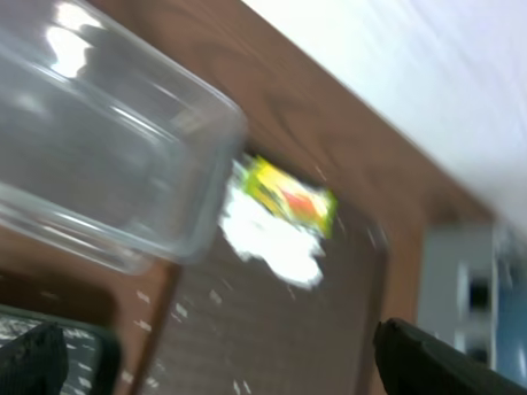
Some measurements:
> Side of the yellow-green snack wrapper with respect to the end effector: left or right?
right
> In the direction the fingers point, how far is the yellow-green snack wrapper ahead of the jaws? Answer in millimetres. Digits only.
333
